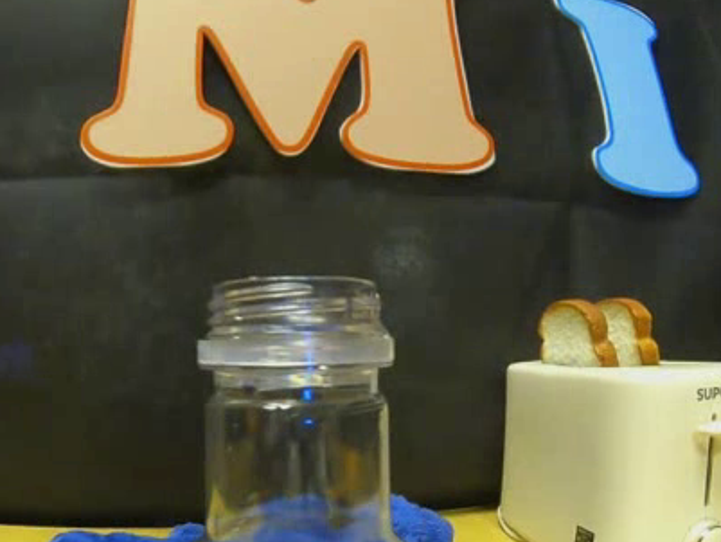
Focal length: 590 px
**Could you estimate how far the spot at (612, 180) is from the camera? Reply in plain English.**
Somewhere near 53.6 cm.

**Now determine: the spot at (281, 267) or the spot at (667, 535), which is farther from the camera? Reply in plain English.**
It would be the spot at (281, 267).

**Which of these is closer to the viewer: the spot at (646, 352) or the spot at (685, 461)? Reply in plain English.**
the spot at (685, 461)

**Camera-to-spot at (340, 317) range? Reply in plain English.**
The camera is 10.9 cm from the spot at (340, 317).

**Along the viewing direction, how far away is the spot at (173, 107)? Reply in plain English.**
43.3 cm.

**What distance separates the spot at (646, 352) from the spot at (340, 317)? Reply in plain English.**
It's about 34.1 cm.

